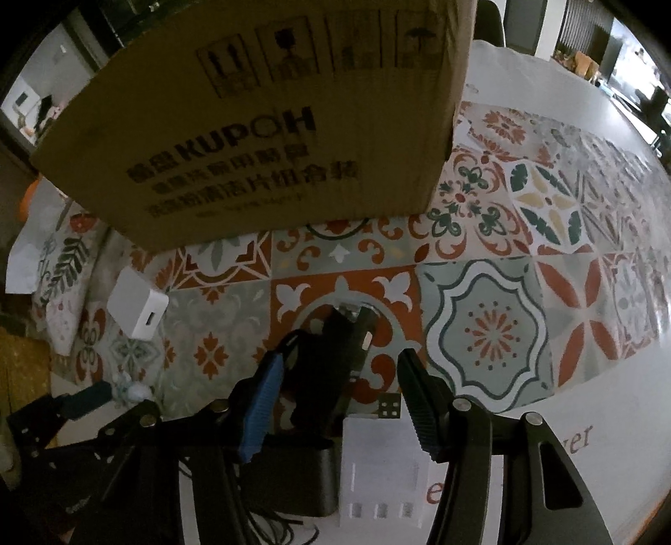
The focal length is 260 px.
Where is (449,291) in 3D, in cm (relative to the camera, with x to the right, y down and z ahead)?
(6.8, 0.1, 14.9)

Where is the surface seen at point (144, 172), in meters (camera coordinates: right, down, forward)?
(-0.101, -0.060, 0.096)

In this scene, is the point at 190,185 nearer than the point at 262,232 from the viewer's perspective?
Yes

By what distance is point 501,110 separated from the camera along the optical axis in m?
0.197

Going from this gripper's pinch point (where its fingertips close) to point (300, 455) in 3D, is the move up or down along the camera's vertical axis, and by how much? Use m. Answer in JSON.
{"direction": "down", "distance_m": 0.047}

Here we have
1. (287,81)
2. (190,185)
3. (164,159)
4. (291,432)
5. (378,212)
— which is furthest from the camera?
(378,212)

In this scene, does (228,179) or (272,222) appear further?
(272,222)

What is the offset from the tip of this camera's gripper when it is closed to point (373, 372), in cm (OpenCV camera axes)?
(1.8, 1.1, 1.3)

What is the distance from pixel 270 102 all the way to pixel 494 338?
6.66 inches

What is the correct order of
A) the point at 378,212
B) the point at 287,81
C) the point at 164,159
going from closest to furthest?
the point at 287,81 → the point at 164,159 → the point at 378,212

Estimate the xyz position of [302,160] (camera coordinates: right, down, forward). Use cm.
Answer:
(-1.8, -6.1, 11.1)

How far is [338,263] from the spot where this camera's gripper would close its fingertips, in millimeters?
63

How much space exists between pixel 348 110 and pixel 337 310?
9.3cm

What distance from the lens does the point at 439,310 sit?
0.147 m

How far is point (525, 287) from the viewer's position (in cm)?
14.3

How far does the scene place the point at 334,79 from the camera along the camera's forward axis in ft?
0.228

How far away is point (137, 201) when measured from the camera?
115mm

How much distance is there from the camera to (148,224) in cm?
14.1

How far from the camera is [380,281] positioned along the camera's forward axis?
0.514 ft

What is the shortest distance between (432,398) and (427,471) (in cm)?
7.1

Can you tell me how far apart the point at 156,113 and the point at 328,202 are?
10.7 centimetres

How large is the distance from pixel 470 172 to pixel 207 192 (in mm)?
190

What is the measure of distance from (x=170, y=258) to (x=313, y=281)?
0.130m

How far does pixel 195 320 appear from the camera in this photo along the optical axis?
0.542ft

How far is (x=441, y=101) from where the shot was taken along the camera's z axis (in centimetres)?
7.7

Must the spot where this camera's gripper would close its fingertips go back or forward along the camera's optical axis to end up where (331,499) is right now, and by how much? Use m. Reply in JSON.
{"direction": "back", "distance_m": 0.028}
